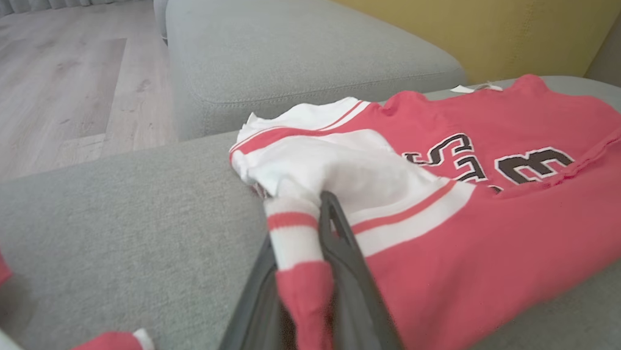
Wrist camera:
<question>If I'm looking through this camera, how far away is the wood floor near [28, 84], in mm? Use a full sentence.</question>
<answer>The estimated depth of the wood floor near [28, 84] from the camera is 1264 millimeters.</answer>
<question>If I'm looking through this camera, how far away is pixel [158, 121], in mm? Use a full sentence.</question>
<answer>The estimated depth of pixel [158, 121] from the camera is 1012 millimeters.</answer>
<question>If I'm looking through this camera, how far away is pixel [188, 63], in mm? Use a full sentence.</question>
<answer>The estimated depth of pixel [188, 63] from the camera is 542 millimeters.</answer>
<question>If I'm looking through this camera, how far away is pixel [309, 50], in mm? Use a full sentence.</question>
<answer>The estimated depth of pixel [309, 50] from the camera is 539 millimeters.</answer>
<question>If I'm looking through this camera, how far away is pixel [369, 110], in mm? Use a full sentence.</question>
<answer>The estimated depth of pixel [369, 110] from the camera is 310 millimeters.</answer>
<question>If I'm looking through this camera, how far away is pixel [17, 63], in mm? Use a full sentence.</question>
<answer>The estimated depth of pixel [17, 63] from the camera is 1455 millimeters.</answer>
